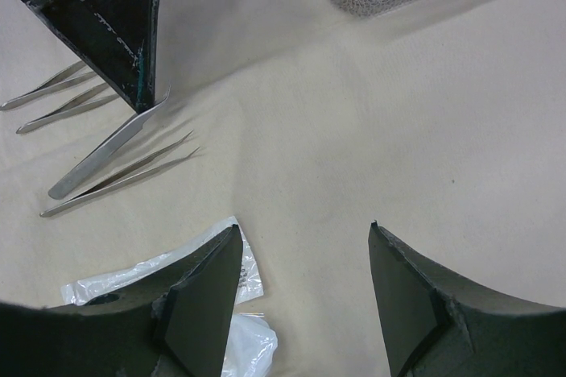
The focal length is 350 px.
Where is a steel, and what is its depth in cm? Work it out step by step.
Location: (92, 163)
Edges: (54, 198), (168, 95)
Span in pixels = √((168 - 54)² + (198 - 95)²) = 154 px
Actual span ≈ 10.9 cm
Distance = focal length · actual span / span in pixels = 350 · 10.9 / 154 = 24.8 cm
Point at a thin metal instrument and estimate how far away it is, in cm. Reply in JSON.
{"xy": [117, 180], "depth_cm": 25.0}
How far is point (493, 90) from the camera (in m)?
0.284
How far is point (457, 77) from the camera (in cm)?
28.4
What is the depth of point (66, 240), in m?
0.240
